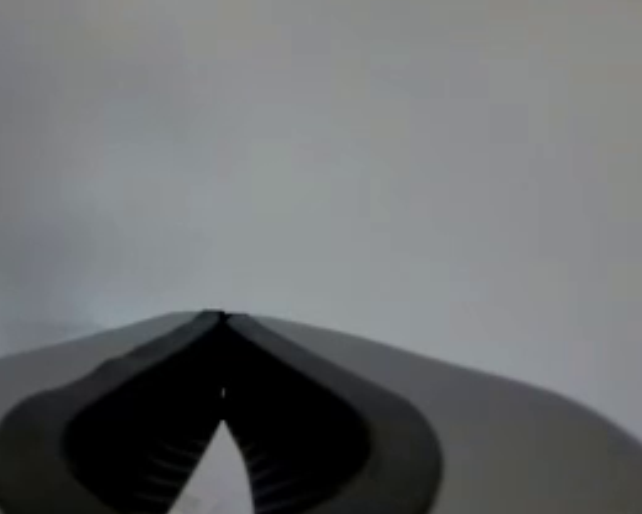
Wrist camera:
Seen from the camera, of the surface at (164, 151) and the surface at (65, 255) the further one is the surface at (65, 255).
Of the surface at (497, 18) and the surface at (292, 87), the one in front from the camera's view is the surface at (497, 18).
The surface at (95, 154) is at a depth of 21.9 inches.
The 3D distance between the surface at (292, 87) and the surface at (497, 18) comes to 10.1 inches.
